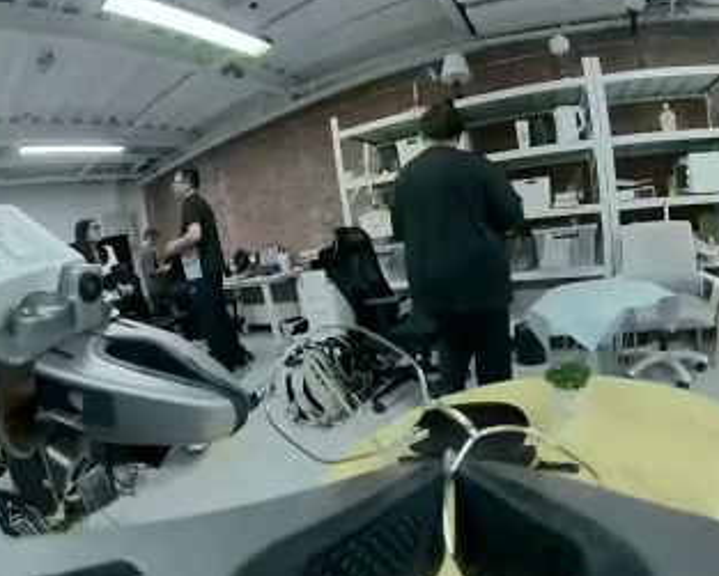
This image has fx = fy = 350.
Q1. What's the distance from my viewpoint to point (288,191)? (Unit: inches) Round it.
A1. 155

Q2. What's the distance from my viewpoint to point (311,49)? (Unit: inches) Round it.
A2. 117

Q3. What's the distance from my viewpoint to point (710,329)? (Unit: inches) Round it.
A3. 64

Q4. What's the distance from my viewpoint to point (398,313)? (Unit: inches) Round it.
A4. 91

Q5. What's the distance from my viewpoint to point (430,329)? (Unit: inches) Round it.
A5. 73

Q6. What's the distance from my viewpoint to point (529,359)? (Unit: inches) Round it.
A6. 81

